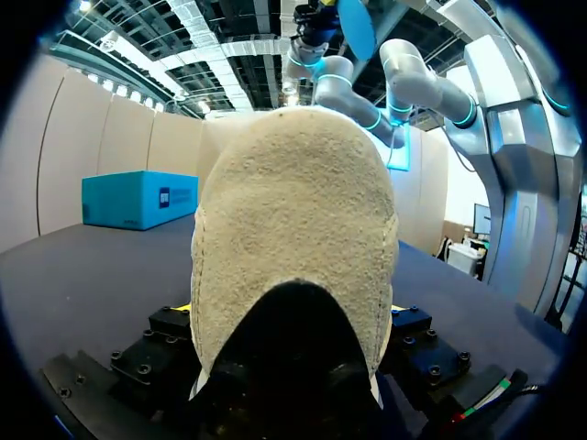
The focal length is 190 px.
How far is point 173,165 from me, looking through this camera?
I'd estimate 2159 mm.
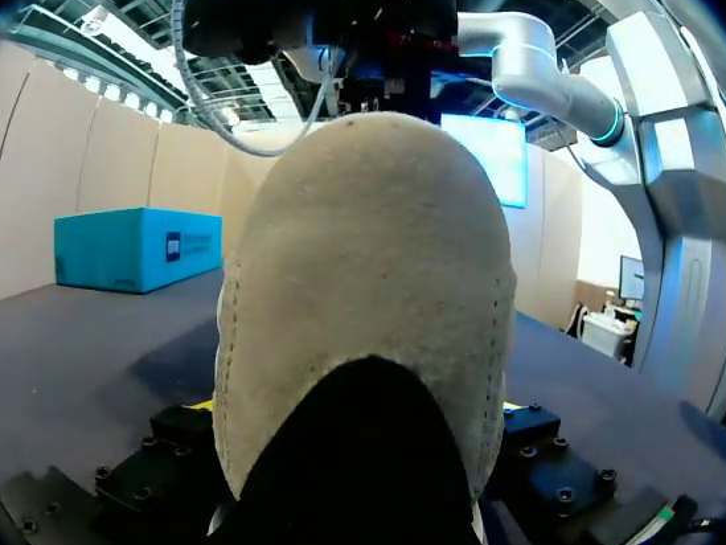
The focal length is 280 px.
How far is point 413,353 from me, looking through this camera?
I'd estimate 64 mm.
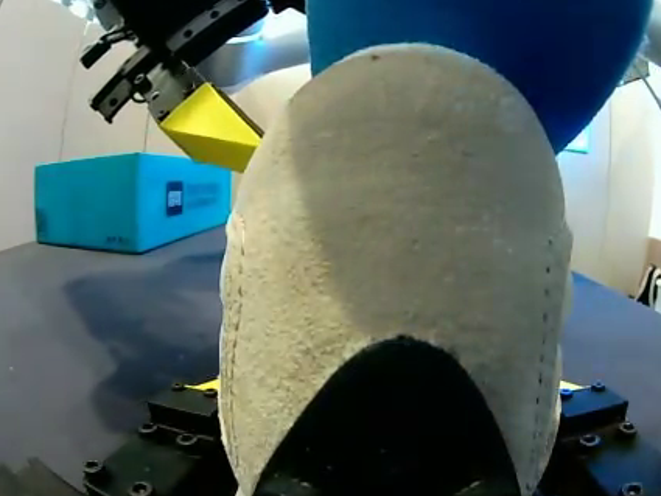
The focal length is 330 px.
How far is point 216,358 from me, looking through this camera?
I'd estimate 185 mm.
